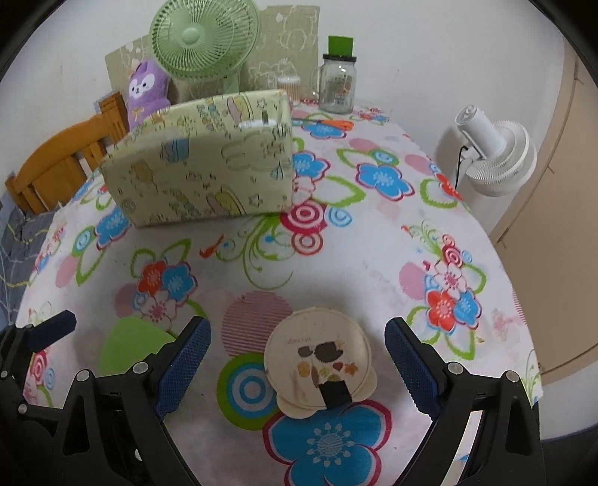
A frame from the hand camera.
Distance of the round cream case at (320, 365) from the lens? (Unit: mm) 142 mm
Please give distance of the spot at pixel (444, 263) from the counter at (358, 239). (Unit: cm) 9.5 cm
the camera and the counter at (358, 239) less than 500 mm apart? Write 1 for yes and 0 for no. 1
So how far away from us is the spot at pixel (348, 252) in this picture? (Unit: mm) 208 mm
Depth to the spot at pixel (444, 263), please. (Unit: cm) 20.0 cm
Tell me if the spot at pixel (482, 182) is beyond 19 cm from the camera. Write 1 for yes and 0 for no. 1
